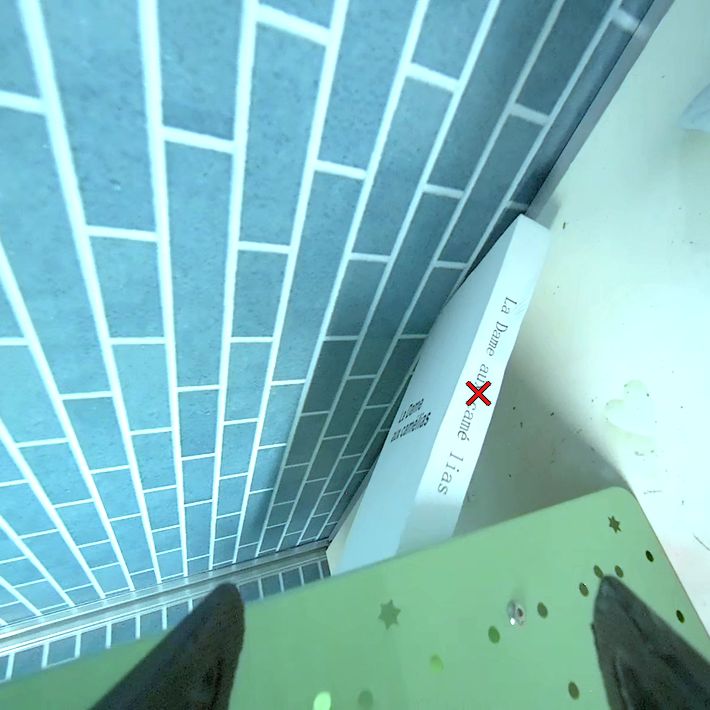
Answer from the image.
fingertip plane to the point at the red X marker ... 13.9 centimetres
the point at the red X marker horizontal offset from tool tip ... 4.2 centimetres to the right
